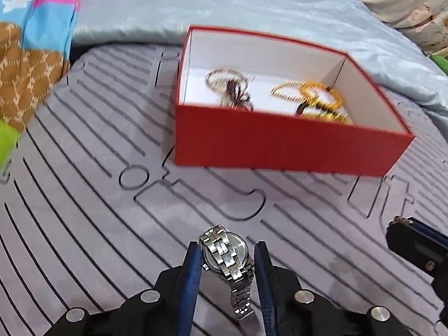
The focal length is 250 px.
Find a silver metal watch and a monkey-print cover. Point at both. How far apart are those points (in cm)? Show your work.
Silver metal watch: at (227, 256), depth ≈ 12.1 cm
Monkey-print cover: at (90, 209), depth ≈ 17.7 cm
Offset across the image ≈ 10.8 cm
Depth offset = 17.7 − 12.1 = 5.6 cm
Total distance = √(offset across the image² + depth offset²) = √(10.8² + 5.6²) = 12.2 cm
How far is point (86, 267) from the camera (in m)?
0.151
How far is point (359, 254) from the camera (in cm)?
19.0
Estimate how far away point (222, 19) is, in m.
0.376
